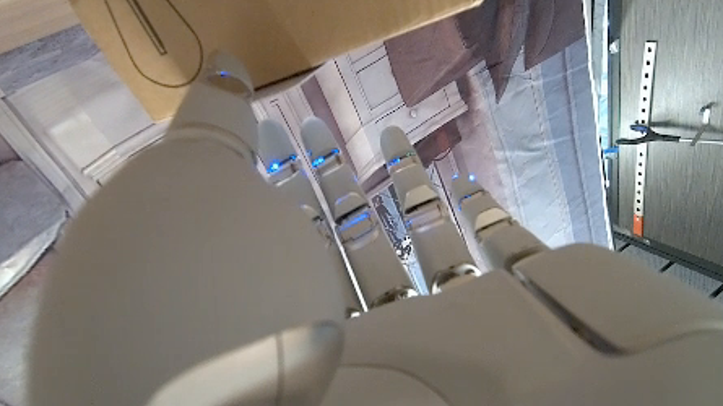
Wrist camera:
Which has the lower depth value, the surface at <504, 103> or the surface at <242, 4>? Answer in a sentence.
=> Comparing the surface at <504, 103> and the surface at <242, 4>, the smaller distance from the camera belongs to the surface at <242, 4>.
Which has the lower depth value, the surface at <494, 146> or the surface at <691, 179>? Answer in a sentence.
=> Comparing the surface at <494, 146> and the surface at <691, 179>, the smaller distance from the camera belongs to the surface at <494, 146>.
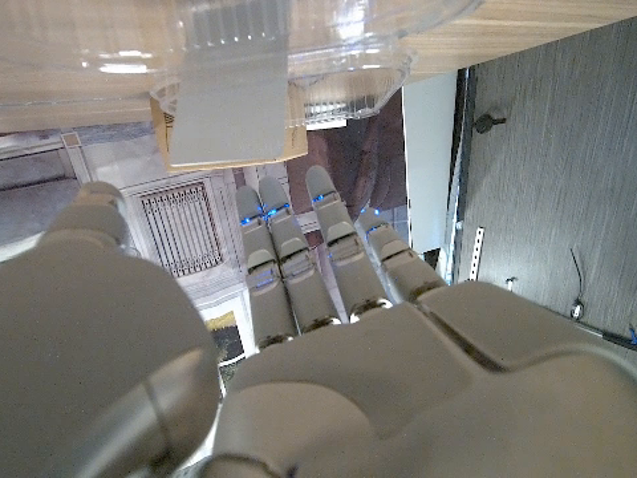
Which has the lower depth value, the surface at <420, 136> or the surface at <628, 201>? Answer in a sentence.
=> Comparing the surface at <420, 136> and the surface at <628, 201>, the smaller distance from the camera belongs to the surface at <628, 201>.
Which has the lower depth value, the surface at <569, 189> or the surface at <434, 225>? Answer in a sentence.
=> Comparing the surface at <569, 189> and the surface at <434, 225>, the smaller distance from the camera belongs to the surface at <569, 189>.
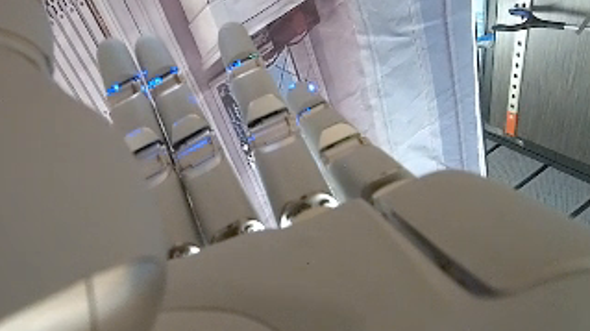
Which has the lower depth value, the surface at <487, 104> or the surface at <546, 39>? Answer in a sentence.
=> Comparing the surface at <487, 104> and the surface at <546, 39>, the smaller distance from the camera belongs to the surface at <546, 39>.
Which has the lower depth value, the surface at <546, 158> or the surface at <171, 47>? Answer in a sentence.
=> Comparing the surface at <546, 158> and the surface at <171, 47>, the smaller distance from the camera belongs to the surface at <171, 47>.
